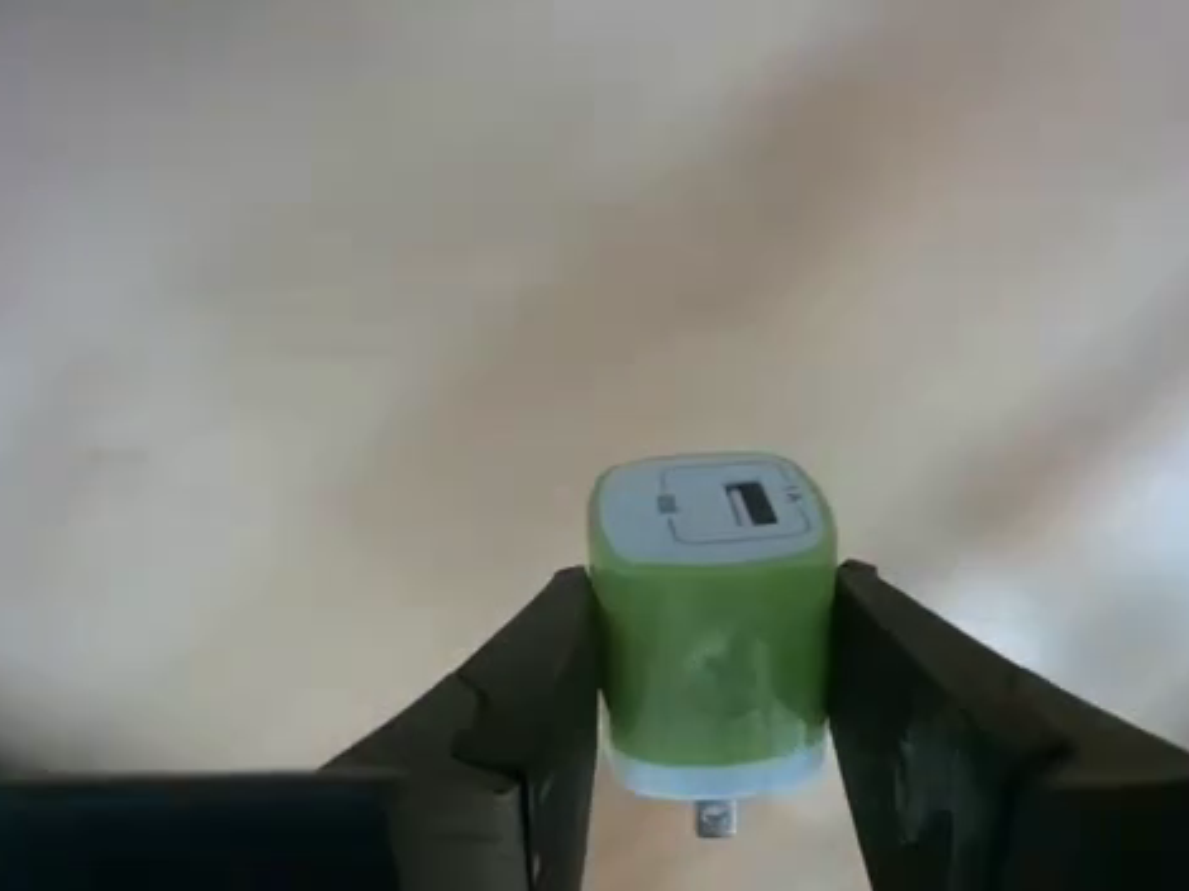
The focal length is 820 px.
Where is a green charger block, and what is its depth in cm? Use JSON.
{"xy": [712, 522], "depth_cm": 9.6}
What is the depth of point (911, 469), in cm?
19.0
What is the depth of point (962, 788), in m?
0.066
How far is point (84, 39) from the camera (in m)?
0.123
